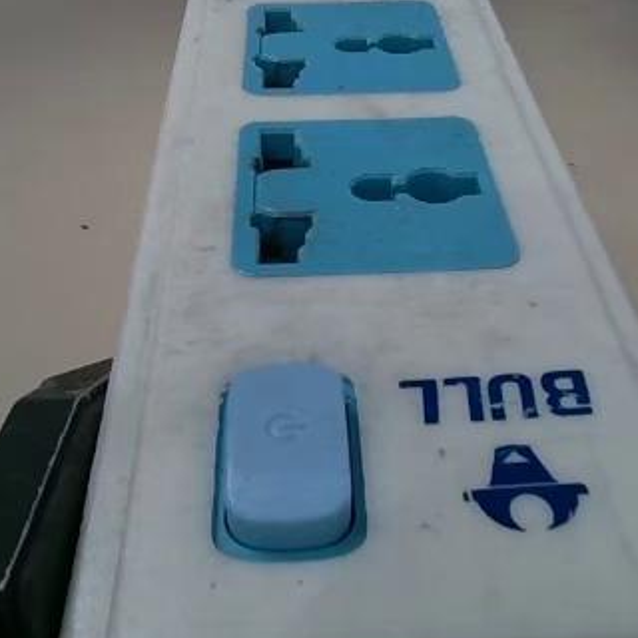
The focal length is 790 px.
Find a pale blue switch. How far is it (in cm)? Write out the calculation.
Location: (286, 453)
Endpoints: (289, 363), (289, 559)
Span in pixels = 559 - 363 = 196 px
Real span ≈ 1.7 cm
Distance = focal length · real span / span in pixels = 790 · 1.7 / 196 = 6.9 cm
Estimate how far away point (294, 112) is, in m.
0.111
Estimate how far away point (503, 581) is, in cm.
6.0
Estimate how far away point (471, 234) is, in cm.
8.9
